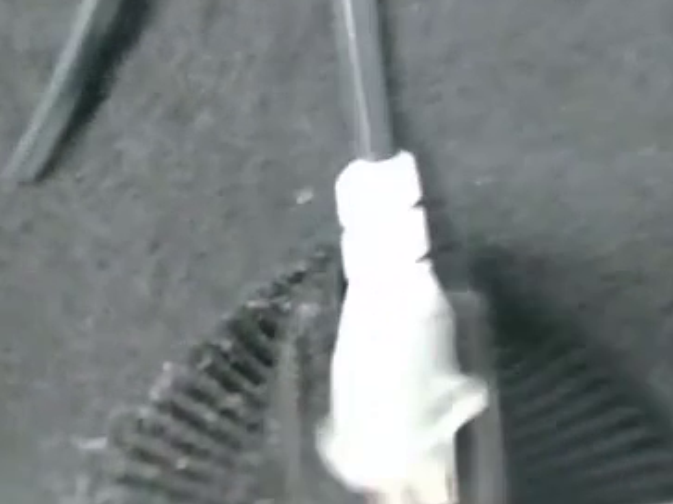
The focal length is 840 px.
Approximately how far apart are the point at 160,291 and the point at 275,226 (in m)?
0.020

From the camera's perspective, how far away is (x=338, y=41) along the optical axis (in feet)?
0.344

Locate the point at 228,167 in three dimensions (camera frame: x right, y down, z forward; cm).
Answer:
(-1.4, -1.1, 11.5)

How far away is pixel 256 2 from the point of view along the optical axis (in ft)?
0.342

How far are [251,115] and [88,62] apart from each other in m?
0.021

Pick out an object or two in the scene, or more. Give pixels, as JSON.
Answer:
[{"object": "plug", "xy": [390, 386]}]

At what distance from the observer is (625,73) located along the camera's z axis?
10.2 cm

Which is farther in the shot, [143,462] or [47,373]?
[47,373]

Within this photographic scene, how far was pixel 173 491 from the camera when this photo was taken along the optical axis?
9.3 cm

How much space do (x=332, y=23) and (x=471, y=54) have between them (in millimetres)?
18

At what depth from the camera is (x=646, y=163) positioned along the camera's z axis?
0.107 metres

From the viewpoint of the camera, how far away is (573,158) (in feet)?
0.355

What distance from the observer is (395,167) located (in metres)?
0.111

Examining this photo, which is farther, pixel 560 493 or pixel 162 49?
pixel 162 49

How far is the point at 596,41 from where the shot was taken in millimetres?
100

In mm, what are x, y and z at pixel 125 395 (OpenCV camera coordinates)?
(-31, 21, 134)

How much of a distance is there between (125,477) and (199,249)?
36 mm

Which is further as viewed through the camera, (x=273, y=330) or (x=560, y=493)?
(x=273, y=330)
